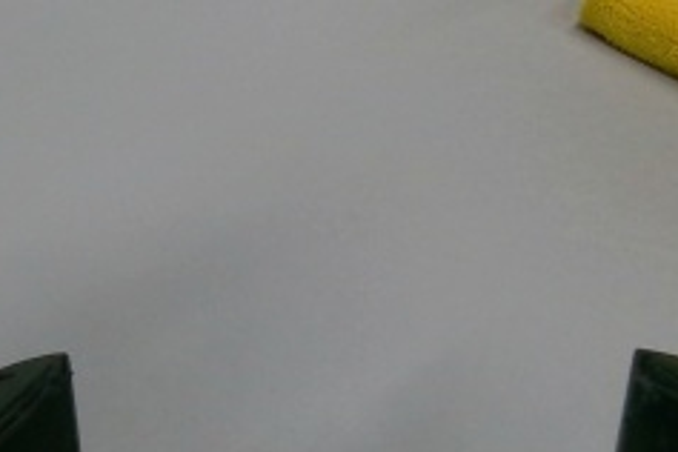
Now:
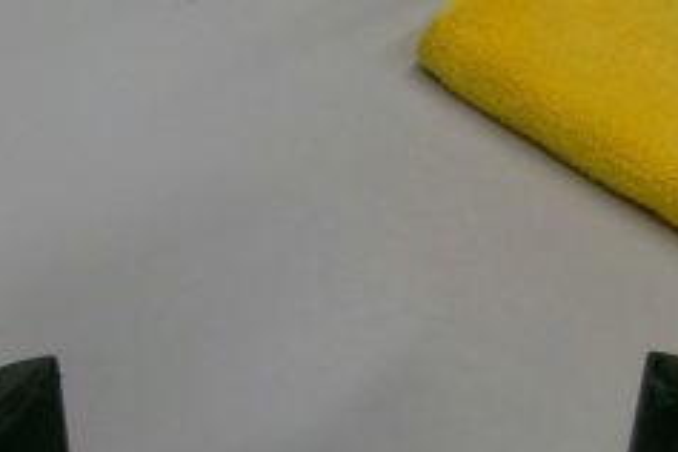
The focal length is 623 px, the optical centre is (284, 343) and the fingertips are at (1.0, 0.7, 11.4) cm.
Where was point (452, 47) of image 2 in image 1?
[618, 5]
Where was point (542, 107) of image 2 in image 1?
out of view
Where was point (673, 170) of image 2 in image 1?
out of view
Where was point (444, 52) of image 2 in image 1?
[610, 11]
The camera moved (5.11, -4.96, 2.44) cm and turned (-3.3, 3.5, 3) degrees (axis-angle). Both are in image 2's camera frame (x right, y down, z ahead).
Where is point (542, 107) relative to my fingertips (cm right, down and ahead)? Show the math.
In image 1: out of view, so can't triangulate
Estimated depth ≈ 20.4 cm
Right of the camera = (x - centre x) × depth / focal length = (542 - 284) × 20.4 / 623 = 8.4 cm
Down from the camera = (y - centre y) × depth / focal length = (107 - 343) × 20.4 / 623 = -7.7 cm
From the fingertips = (right, down, depth) - fingertips = (8.4, -7.7, 20.4) - (1.0, 0.7, 11.4) = (7.4, -8.4, 9.0) cm
Between the fingers? no
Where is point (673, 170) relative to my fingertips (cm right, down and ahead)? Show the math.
In image 1: out of view, so can't triangulate
Estimated depth ≈ 18.8 cm
Right of the camera ≈ 11.9 cm
Down from the camera ≈ -5.3 cm
From the fingertips = (right, down, depth) - fingertips = (11.9, -5.3, 18.8) - (1.0, 0.7, 11.4) = (10.9, -6.0, 7.4) cm
Between the fingers? no
